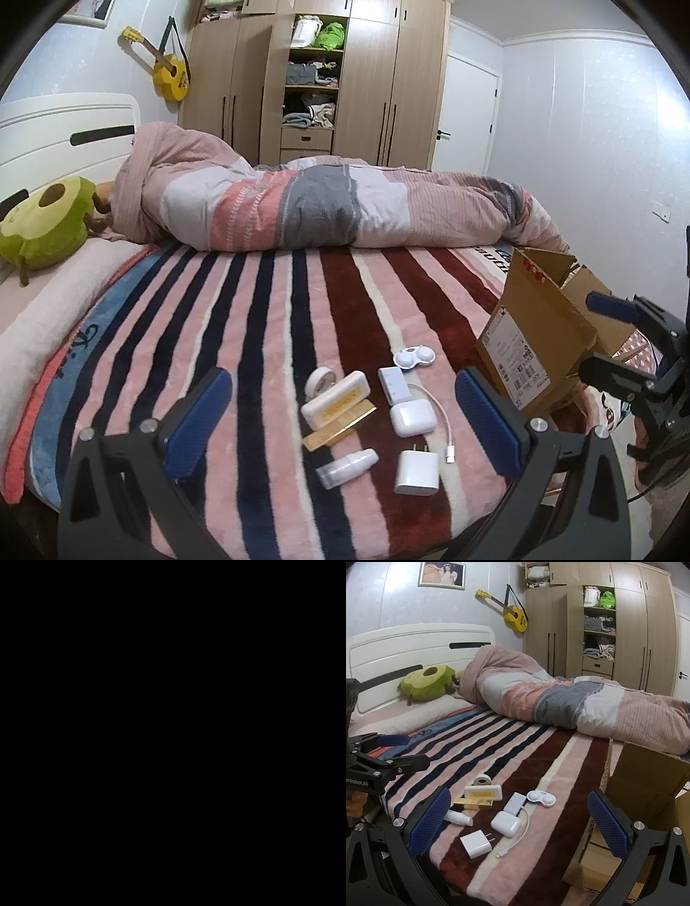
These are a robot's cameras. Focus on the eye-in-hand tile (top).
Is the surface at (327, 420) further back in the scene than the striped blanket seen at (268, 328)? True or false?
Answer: false
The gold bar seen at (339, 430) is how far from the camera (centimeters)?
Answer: 25.4 cm
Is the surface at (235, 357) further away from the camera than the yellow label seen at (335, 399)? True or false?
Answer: true
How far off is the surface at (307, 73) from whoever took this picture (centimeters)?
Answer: 151.6 cm
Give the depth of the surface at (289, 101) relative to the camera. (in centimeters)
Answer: 170.4 cm
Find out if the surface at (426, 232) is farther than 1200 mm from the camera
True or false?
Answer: false
